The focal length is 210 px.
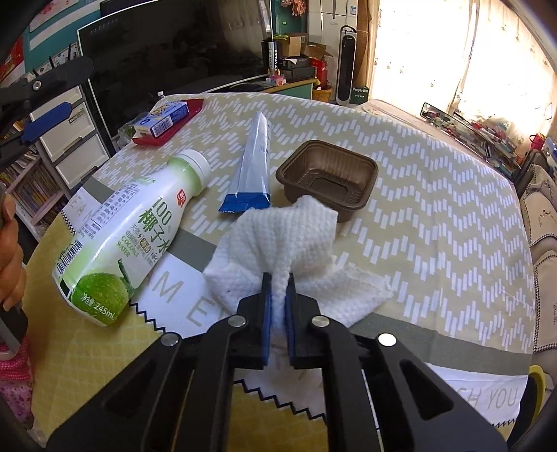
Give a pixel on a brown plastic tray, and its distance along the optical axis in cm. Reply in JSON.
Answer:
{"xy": [327, 177], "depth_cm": 18.9}

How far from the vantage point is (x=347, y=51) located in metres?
1.48

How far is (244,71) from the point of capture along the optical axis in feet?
4.64

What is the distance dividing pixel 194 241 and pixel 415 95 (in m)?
2.69

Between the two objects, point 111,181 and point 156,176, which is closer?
point 156,176

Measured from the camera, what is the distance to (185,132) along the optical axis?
0.27 metres

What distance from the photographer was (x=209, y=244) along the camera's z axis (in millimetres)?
154

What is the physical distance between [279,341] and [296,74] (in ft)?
6.49

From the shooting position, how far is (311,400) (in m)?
0.09

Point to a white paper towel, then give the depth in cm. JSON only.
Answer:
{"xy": [289, 240], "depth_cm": 12.1}

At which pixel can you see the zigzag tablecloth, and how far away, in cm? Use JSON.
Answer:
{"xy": [435, 195], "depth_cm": 17.5}

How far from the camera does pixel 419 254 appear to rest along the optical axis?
0.459ft

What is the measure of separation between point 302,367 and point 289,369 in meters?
0.05

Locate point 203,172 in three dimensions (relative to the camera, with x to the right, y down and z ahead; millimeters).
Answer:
(-61, -46, 168)

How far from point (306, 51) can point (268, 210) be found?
214.7cm

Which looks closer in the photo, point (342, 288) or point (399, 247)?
point (342, 288)

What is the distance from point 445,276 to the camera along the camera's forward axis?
12.6 cm

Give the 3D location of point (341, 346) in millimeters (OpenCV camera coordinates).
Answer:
(22, 40, 61)

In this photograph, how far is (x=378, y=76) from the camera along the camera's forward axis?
1856 mm

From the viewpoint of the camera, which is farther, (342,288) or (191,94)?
(191,94)
